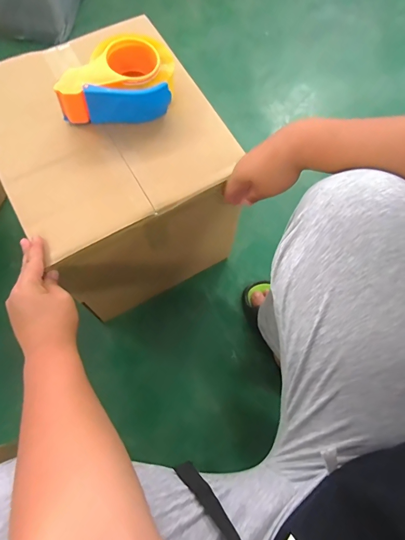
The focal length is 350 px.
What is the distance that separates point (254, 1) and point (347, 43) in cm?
34.7

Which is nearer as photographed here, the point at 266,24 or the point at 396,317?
the point at 396,317

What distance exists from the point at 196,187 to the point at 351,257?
252mm

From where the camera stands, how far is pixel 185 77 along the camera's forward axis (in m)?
0.554

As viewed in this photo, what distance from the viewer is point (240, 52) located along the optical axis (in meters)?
1.052

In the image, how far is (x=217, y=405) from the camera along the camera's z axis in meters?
0.732

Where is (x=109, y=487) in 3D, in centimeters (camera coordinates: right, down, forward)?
(-7.0, 16.3, 26.2)

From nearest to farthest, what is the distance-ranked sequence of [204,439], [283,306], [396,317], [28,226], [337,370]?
[396,317], [337,370], [283,306], [28,226], [204,439]

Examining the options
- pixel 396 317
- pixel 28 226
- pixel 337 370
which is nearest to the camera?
pixel 396 317

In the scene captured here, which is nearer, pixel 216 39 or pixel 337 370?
pixel 337 370

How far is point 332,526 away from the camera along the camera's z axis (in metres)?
0.249

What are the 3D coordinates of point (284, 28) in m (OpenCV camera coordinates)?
(0.250, -0.732, 1.059)

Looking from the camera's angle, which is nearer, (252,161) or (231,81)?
(252,161)

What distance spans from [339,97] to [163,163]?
2.487ft

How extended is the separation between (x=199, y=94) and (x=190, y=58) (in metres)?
0.574

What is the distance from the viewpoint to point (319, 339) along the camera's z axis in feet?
1.185

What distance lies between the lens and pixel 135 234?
1.666 feet

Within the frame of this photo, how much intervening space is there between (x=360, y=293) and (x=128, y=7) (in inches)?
42.29

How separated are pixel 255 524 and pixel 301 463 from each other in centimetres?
9.0

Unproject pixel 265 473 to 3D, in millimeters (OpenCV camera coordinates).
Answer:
(76, 243, 418)

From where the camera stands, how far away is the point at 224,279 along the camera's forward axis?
0.828 metres

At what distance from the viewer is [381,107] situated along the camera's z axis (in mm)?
1011

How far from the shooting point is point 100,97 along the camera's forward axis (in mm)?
478
